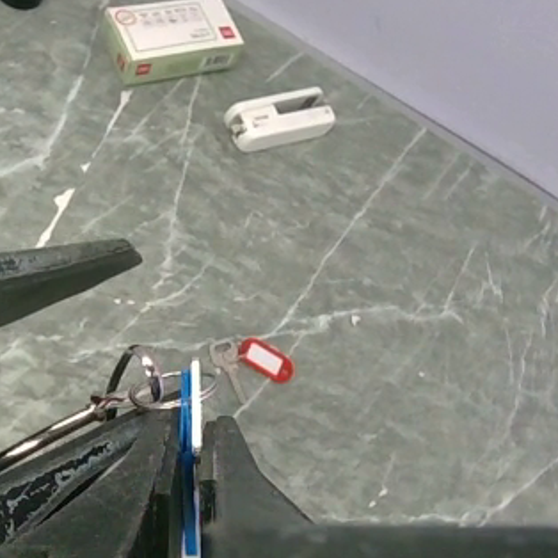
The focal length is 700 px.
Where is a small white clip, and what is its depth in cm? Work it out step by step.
Pixel: (297, 116)
Endpoints: (274, 95), (285, 145)
Size in the image = sqrt((285 - 274)^2 + (145 - 95)^2) = 51 px
Actual size ≈ 4.5 cm
Distance from the camera = focal length * actual size / size in the image = 700 * 4.5 / 51 = 61.8 cm
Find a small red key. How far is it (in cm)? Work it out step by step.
Pixel: (258, 356)
Endpoints: (239, 345), (292, 374)
Size in the image = sqrt((292 - 239)^2 + (374 - 345)^2) = 60 px
Actual size ≈ 4.9 cm
Distance from the camera = focal length * actual size / size in the image = 700 * 4.9 / 60 = 57.2 cm
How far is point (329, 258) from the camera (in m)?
0.618
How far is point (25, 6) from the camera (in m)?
0.586
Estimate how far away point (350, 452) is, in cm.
56.0
